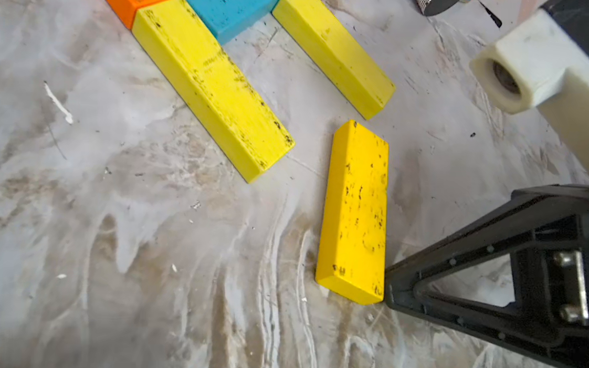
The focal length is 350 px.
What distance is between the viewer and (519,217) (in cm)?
16.9

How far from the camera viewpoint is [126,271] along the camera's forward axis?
11.9 centimetres

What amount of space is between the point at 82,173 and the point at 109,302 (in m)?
0.047

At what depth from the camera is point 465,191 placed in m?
0.285

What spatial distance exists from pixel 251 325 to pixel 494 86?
0.502ft

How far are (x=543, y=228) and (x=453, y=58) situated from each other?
24.3 cm

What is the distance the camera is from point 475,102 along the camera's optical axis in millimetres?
356

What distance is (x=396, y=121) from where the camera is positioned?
0.876ft

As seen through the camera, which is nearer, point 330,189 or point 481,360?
point 330,189

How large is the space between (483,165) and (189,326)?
274 mm

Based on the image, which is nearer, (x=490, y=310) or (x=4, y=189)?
(x=4, y=189)

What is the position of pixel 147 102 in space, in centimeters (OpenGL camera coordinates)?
(-6.7, 3.4, -15.2)

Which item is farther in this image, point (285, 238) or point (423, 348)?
point (423, 348)

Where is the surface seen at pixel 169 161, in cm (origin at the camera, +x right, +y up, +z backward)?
(-5.5, 0.9, -14.7)

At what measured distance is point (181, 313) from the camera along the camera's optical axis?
0.126 m

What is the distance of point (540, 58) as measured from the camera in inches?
6.40

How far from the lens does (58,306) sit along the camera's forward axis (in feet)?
0.335

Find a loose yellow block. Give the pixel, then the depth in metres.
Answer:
[354, 211], 0.183 metres
